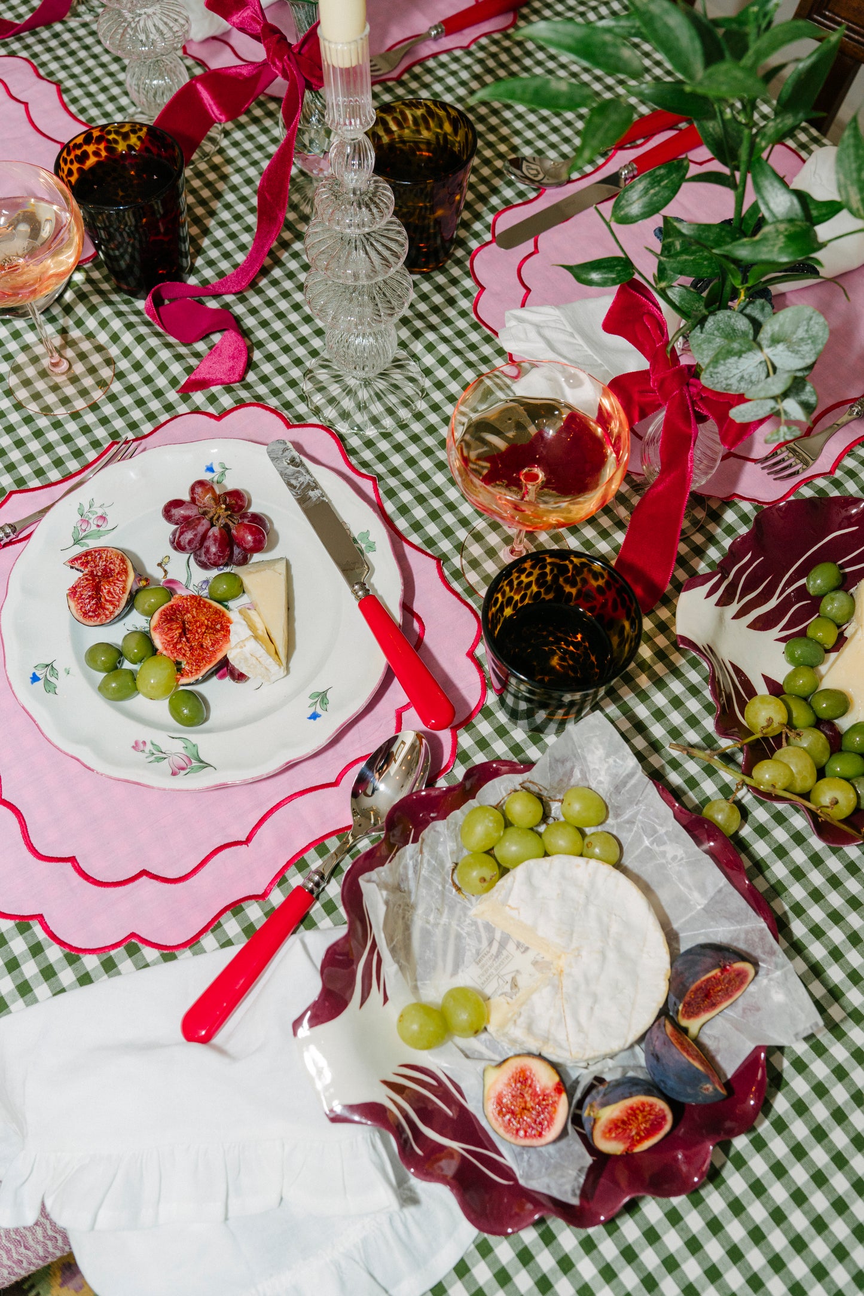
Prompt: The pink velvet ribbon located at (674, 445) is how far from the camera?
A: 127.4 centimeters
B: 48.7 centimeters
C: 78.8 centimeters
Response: C

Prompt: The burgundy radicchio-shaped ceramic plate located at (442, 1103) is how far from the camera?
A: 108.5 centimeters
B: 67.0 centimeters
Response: B

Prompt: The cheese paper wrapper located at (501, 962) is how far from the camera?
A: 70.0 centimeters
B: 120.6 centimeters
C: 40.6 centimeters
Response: A

